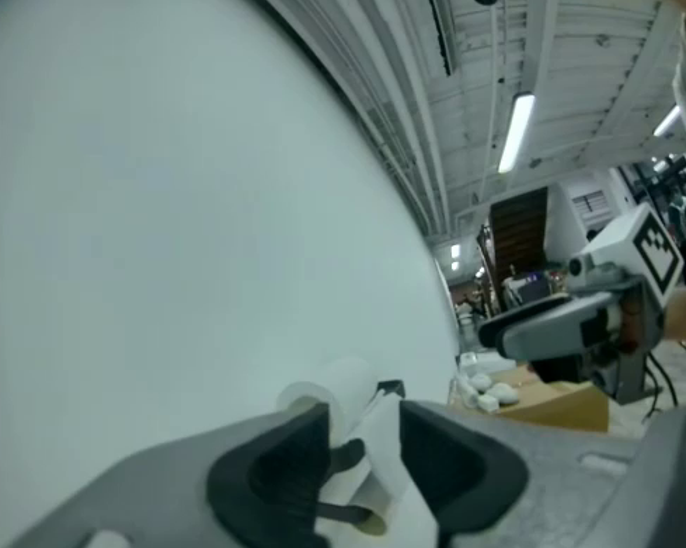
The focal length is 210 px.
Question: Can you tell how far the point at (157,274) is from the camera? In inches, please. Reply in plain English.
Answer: Measured from the camera, the point at (157,274) is 5 inches away.

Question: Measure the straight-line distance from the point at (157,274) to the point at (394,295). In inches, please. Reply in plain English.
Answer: Between the point at (157,274) and the point at (394,295), the distance is 26 inches.

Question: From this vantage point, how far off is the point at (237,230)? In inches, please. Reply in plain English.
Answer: The scene depth at the point at (237,230) is 9 inches.

